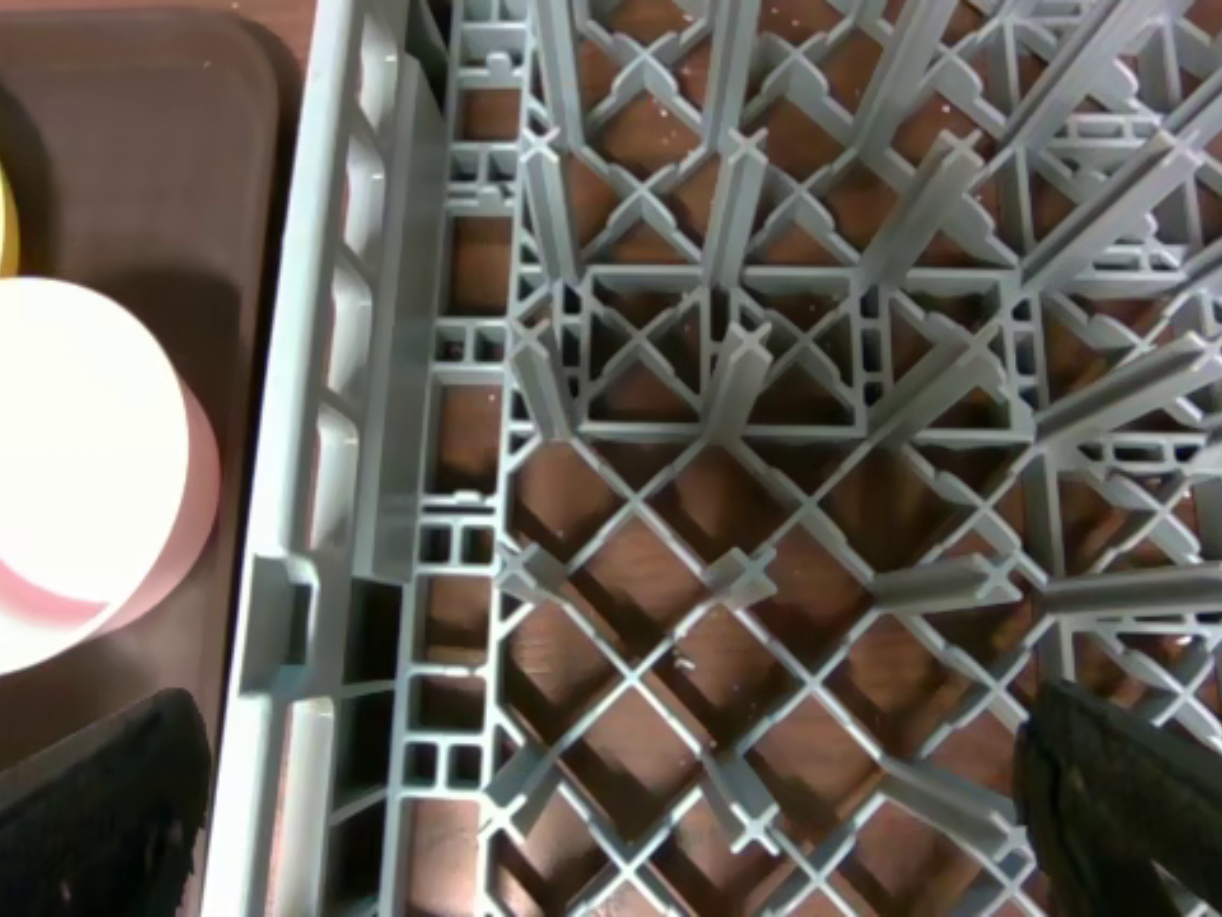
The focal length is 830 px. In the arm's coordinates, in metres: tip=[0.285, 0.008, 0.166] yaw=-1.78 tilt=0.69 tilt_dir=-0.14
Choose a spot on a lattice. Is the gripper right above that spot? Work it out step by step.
Lattice: pixel (810, 383)
Going straight down, the gripper lands at: (626, 704)
Error right in the image ≈ 0.062 m
Error up in the image ≈ 0.105 m
Image right, in the arm's axes = (cos(yaw), sin(yaw)) = (cos(-1.78), sin(-1.78)) = (-0.208, -0.978)
Image up, in the arm's axes = (-sin(yaw), cos(yaw)) = (0.978, -0.208)
Move = error right × image right + error up × image up = 0.062 × (-0.208, -0.978) + 0.105 × (0.978, -0.208) = (0.090, -0.082) m
Target = tip + move = (0.285, 0.008) + (0.090, -0.082) = (0.375, -0.074) m
Length of the move = √(0.090² + (-0.082)²) = 0.122 m
Lined up (within 0.02 m)? 0.122 ≥ 0.02, so no
